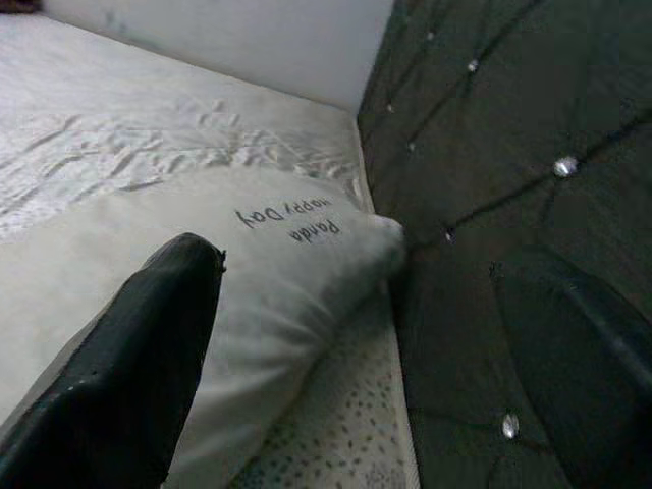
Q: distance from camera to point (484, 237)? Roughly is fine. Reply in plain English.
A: Judging by eye, point (484, 237) is 0.44 metres from the camera.
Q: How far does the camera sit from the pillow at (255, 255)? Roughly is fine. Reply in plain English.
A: The depth of the pillow at (255, 255) is 0.42 metres.
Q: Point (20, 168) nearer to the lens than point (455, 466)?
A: no
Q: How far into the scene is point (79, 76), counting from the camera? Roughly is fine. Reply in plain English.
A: The photo places point (79, 76) at a depth of 1.01 metres.
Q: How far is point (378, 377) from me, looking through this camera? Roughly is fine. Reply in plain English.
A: Point (378, 377) is at a depth of 0.54 metres.
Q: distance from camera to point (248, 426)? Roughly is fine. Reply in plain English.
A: The distance from the camera to point (248, 426) is 0.33 metres.
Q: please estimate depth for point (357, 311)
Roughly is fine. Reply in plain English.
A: Judging by eye, point (357, 311) is 0.62 metres from the camera.
